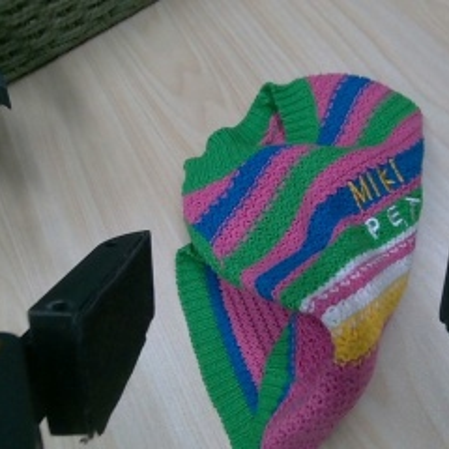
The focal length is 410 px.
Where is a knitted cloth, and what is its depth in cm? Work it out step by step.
Location: (304, 180)
Edges: (181, 250), (406, 273)
Span in the image = sqrt((406 - 181)^2 + (273 - 250)^2) = 226 px
True span ≈ 12.2 cm
Depth = focal length * true span / span in the image = 410 * 12.2 / 226 = 22.1 cm
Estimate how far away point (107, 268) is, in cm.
7.7
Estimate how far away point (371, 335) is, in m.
0.152
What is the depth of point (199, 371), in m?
0.221
